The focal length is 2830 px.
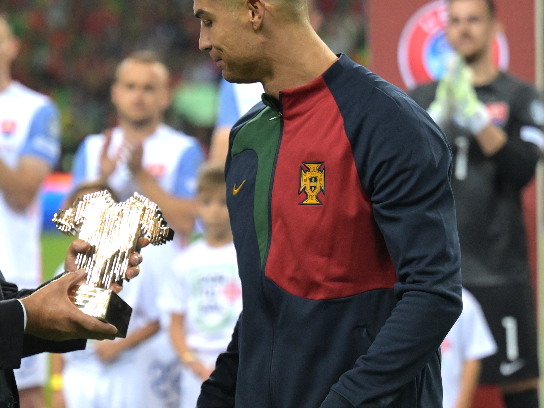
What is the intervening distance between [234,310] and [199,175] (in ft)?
2.22

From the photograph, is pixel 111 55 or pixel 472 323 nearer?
pixel 472 323

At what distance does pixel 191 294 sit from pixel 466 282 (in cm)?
118

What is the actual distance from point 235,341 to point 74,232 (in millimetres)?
492

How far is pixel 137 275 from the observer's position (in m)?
6.33

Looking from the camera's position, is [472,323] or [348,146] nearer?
[348,146]

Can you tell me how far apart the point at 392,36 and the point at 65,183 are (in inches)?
1056

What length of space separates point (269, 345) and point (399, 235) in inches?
21.2

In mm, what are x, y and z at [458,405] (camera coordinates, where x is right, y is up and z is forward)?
(773, -834, 11761)

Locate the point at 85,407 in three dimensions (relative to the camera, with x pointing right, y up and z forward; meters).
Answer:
(-0.81, -0.88, 12.26)

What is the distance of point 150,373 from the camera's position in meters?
12.8

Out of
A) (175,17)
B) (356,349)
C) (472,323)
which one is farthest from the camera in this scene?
(175,17)

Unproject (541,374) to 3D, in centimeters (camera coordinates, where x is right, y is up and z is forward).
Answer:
(123, -78, 1297)

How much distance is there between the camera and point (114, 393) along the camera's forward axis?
1225cm

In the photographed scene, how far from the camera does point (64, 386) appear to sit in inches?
491

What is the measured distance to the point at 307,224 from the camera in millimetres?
5812

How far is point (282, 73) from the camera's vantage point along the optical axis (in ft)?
19.8

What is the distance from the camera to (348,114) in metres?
5.79

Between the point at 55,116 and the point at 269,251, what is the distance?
7268 mm

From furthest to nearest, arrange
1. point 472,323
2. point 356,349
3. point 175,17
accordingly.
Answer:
point 175,17, point 472,323, point 356,349

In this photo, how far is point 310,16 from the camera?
7821mm

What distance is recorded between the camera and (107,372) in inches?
485
